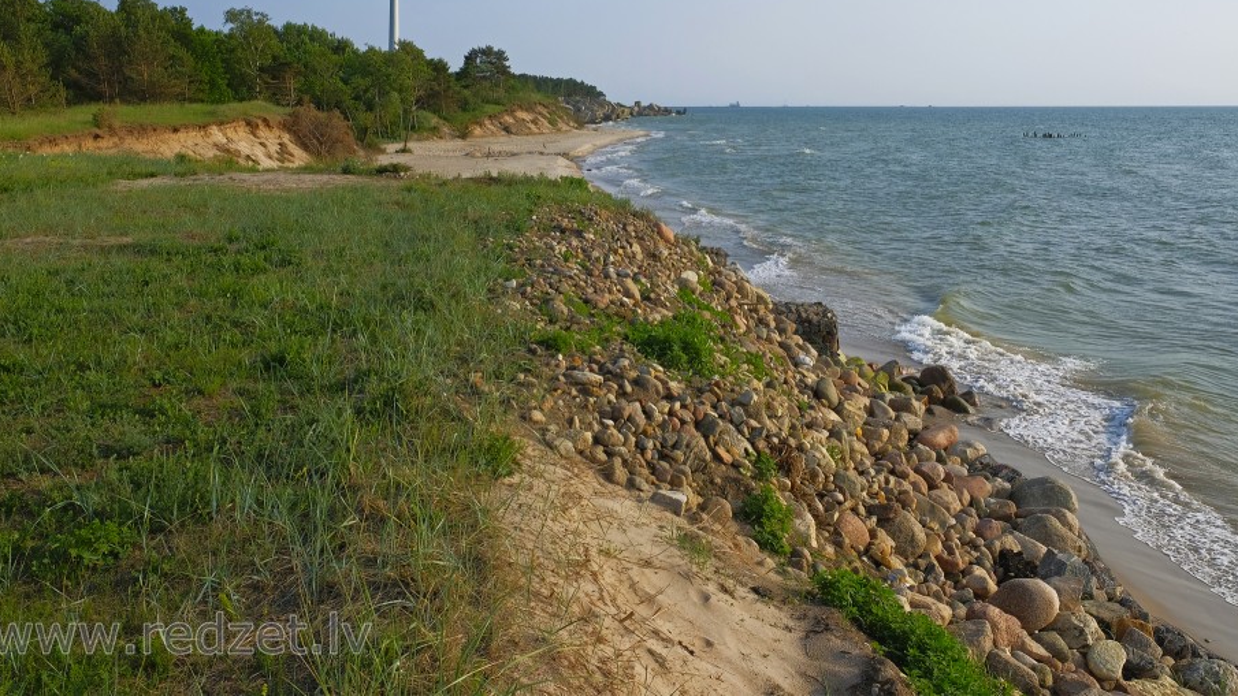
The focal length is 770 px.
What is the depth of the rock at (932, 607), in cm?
630.3
